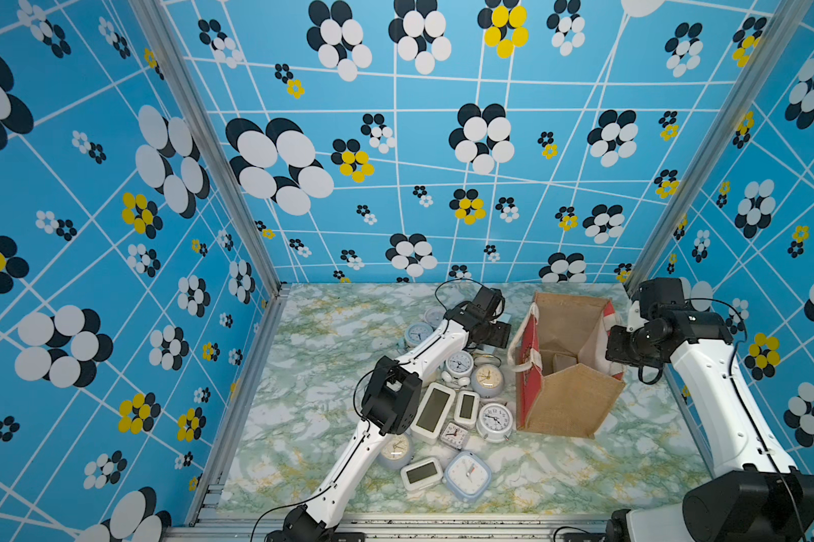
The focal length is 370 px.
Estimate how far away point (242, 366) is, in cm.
108.6
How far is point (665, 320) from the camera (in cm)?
55.2
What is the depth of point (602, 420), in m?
0.84
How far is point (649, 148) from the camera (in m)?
0.92
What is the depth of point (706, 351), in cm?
50.4
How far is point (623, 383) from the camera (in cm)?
72.4
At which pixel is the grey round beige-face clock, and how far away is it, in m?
(488, 376), 0.967 m
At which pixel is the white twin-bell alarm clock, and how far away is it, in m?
(494, 422), 0.894 m
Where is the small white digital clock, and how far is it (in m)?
(465, 409), 0.925 m
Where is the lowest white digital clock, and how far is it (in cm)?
(426, 473), 83.0 cm
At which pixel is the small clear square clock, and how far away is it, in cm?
(455, 435), 88.8 cm
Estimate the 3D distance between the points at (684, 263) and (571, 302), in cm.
38.6
